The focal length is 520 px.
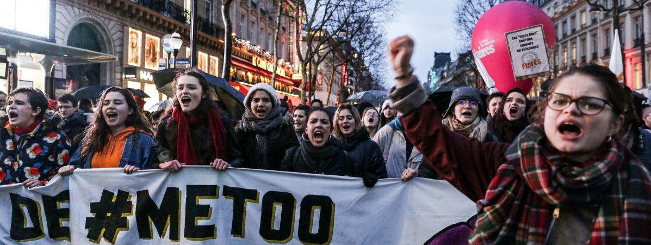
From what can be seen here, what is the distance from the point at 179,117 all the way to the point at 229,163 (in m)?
0.55

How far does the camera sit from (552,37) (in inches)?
425

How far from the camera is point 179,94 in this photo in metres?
4.29

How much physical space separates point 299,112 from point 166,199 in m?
3.06

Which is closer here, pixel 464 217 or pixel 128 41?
pixel 464 217

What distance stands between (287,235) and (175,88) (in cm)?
157

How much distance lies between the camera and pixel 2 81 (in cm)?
1270

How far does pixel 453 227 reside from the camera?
394cm

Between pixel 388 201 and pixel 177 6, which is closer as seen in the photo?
pixel 388 201

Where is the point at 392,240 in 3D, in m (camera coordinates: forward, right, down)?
(4.03, 0.52, 0.92)

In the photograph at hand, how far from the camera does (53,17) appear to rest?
11859mm

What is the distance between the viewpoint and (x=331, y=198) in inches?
162

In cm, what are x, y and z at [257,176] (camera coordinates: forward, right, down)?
(419, -55, 44)

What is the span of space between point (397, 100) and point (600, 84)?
25.7 inches

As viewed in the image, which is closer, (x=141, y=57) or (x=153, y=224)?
(x=153, y=224)

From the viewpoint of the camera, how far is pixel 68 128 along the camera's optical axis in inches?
244

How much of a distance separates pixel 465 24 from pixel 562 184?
1347 inches

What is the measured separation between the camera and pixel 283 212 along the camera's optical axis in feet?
13.5

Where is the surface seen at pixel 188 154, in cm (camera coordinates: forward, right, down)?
(428, -113, 27)

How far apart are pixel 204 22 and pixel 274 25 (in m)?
16.5

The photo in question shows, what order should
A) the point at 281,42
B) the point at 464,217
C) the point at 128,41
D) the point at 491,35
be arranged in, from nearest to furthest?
the point at 464,217
the point at 491,35
the point at 128,41
the point at 281,42

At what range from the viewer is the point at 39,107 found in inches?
178

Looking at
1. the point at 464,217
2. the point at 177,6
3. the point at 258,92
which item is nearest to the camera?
the point at 464,217
